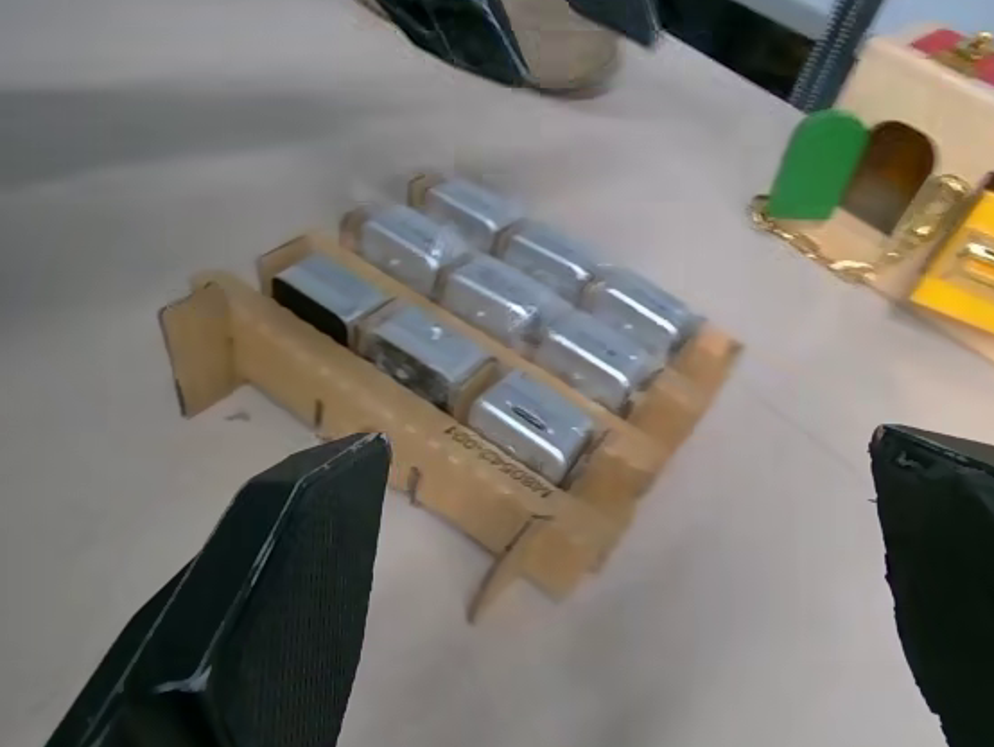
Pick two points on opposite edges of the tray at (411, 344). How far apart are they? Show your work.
Actual size: about 17.4 cm
Endpoints: (275, 248), (637, 504)
Size in pixels = sqrt((637 - 275)^2 + (504 - 248)^2) = 443 px
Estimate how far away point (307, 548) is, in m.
0.072
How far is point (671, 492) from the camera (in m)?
0.305
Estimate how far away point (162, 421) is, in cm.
26.2
